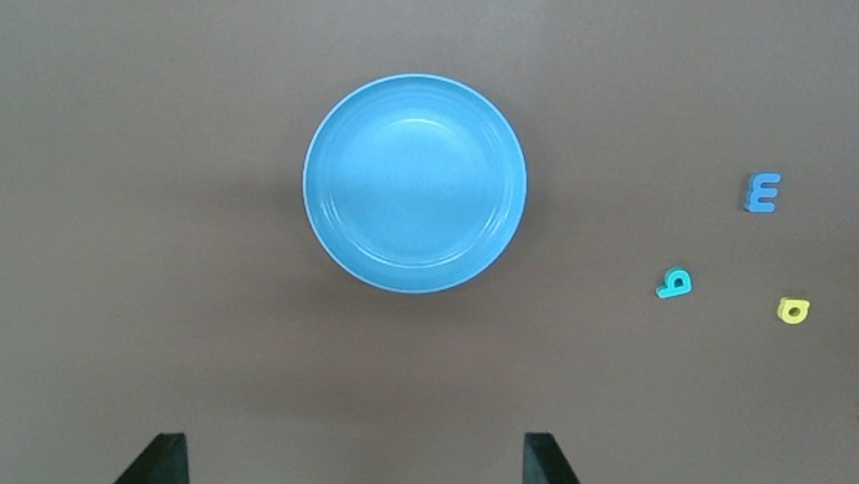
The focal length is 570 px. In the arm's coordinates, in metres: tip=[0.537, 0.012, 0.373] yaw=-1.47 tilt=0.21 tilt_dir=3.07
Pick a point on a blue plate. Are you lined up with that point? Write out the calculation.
Blue plate: at (415, 165)
Where the gripper would land: (395, 180)
Gap right in the image ≈ 0.018 m
Gap up in the image ≈ 0.013 m
Image right, in the arm's axes = (cos(yaw), sin(yaw)) = (cos(-1.47), sin(-1.47)) = (0.101, -0.995)
Image up, in the arm's axes = (-sin(yaw), cos(yaw)) = (0.995, 0.101)
Move = gap right × image right + gap up × image up = 0.018 × (0.101, -0.995) + 0.013 × (0.995, 0.101) = (0.015, -0.017) m
New position = tip + move = (0.537, 0.012) + (0.015, -0.017) = (0.552, -0.005) m
Distance to move = √(0.015² + (-0.017)²) = 0.023 m
Lined up (within 0.02 m)? 0.023 ≥ 0.02, so no
